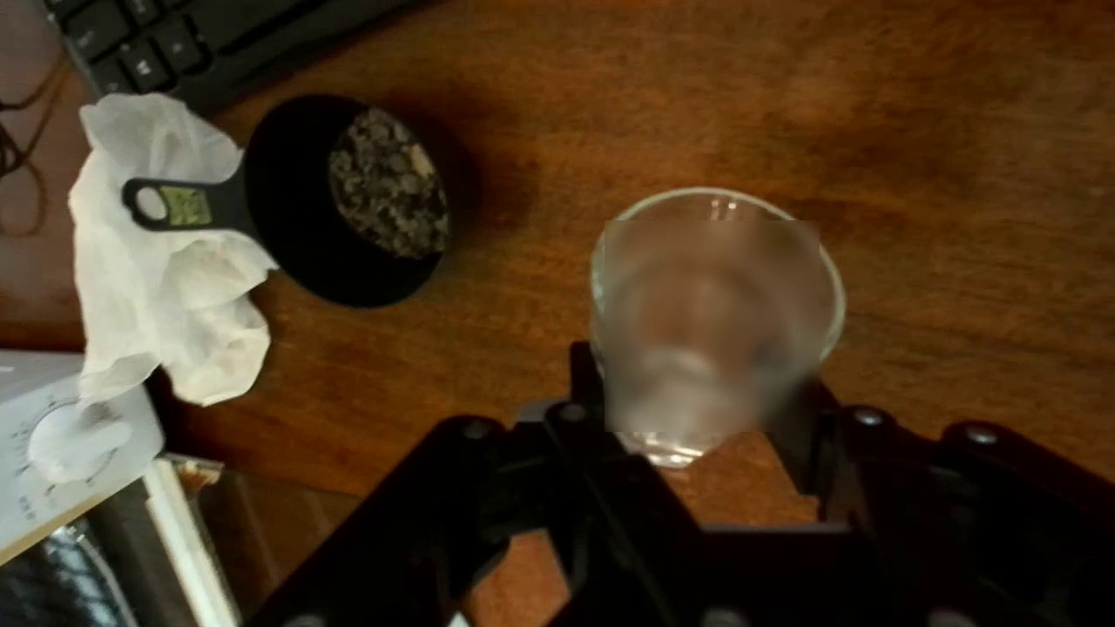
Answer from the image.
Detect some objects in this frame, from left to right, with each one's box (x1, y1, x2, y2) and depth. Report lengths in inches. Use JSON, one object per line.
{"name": "white device with knob", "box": [0, 350, 164, 564], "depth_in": 12.0}
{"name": "black cable", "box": [0, 52, 68, 181], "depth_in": 13.7}
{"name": "black keyboard", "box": [32, 0, 417, 113], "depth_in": 10.1}
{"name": "white crumpled tissue", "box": [70, 94, 276, 406], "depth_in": 11.6}
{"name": "black measuring scoop", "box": [123, 95, 443, 307], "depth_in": 10.2}

